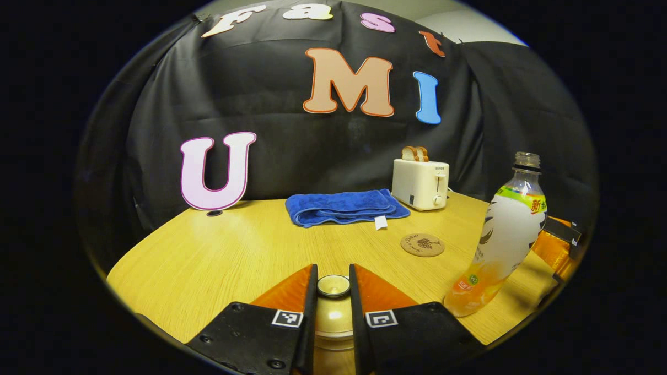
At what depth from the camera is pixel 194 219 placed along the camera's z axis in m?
0.369

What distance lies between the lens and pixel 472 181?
69.4cm

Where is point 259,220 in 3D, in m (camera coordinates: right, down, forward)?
(-0.184, 0.093, 0.408)

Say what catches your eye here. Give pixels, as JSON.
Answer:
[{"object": "water bottle", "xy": [503, 241]}, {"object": "teacup lid", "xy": [331, 313]}]

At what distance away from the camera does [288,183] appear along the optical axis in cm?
59.4

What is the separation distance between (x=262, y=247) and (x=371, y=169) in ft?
1.636

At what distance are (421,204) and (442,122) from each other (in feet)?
1.664

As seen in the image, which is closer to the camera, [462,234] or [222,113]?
[462,234]

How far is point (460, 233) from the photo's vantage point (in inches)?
12.26

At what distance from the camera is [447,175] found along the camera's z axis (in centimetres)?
45.0

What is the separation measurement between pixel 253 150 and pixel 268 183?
0.447 ft

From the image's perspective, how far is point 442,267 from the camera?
204mm

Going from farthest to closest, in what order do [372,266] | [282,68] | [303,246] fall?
[282,68] > [303,246] > [372,266]

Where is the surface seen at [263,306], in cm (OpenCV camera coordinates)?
(-3.5, 6.8, 6.4)

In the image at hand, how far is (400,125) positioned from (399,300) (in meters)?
0.692

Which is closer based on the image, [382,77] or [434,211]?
[434,211]

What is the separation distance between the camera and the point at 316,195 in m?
0.518

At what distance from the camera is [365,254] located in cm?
26.8
